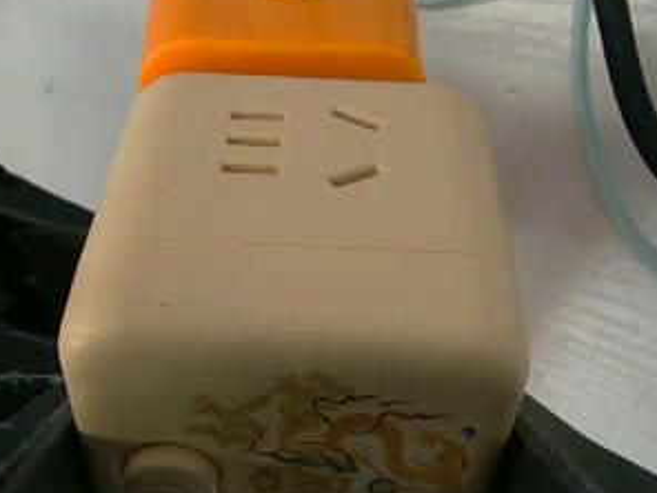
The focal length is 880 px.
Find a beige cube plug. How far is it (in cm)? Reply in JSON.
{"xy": [285, 316], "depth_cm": 10.1}
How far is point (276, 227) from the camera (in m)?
0.110
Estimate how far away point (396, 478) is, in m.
0.112
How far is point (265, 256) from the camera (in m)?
0.107
